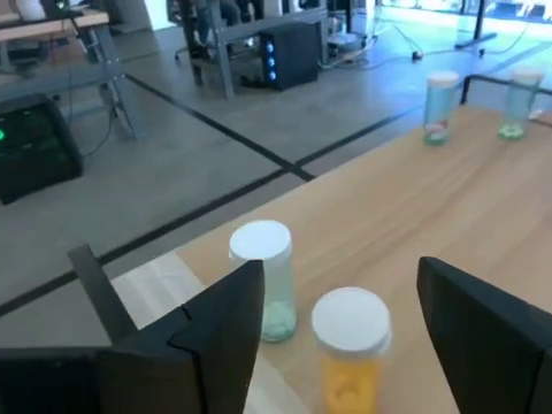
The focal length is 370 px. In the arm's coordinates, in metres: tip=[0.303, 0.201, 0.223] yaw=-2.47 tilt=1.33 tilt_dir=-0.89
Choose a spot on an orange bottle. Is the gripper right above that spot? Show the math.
Orange bottle: at (350, 347)
Spot straight below the gripper: (339, 331)
Offset right in the picture: about 0.003 m
Offset up in the picture: about -0.005 m
Picture right, in the arm's axes = (cos(yaw), sin(yaw)) = (cos(-2.47), sin(-2.47)) = (-0.783, -0.622)
Picture up, in the arm's axes = (-sin(yaw), cos(yaw)) = (0.622, -0.783)
Move = offset right * picture right + offset up * picture up = 0.003 * (-0.783, -0.622) + (-0.005) * (0.622, -0.783) = (-0.005, 0.002) m
Target = tip + move = (0.303, 0.201) + (-0.005, 0.002) = (0.298, 0.203) m
Length of the move = sqrt((-0.005)^2 + 0.002^2) = 0.005 m
Lined up (within 0.02 m)? 0.005 < 0.02, so yes
